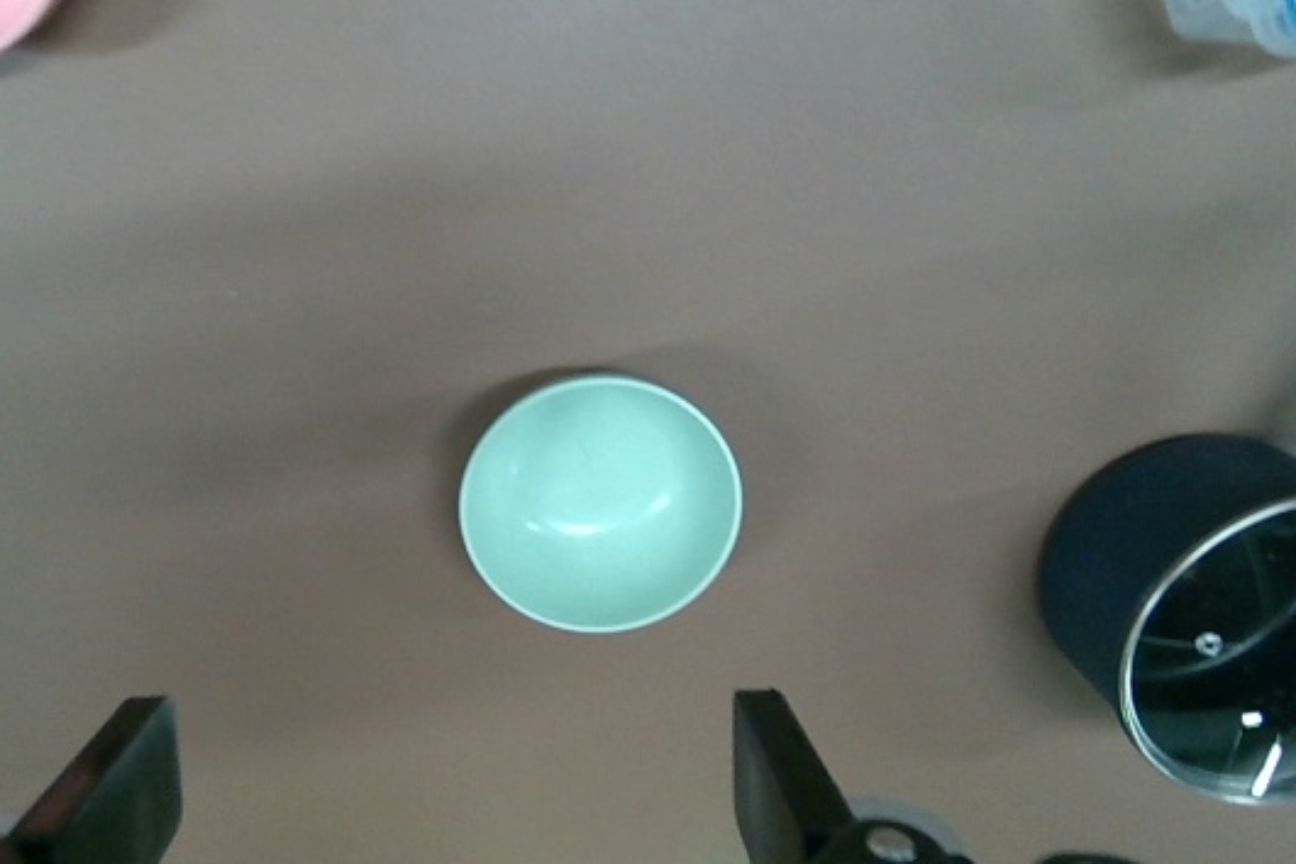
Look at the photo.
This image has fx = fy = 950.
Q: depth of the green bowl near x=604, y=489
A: 0.502 metres
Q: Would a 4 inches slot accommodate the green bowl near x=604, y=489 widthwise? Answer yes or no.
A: No
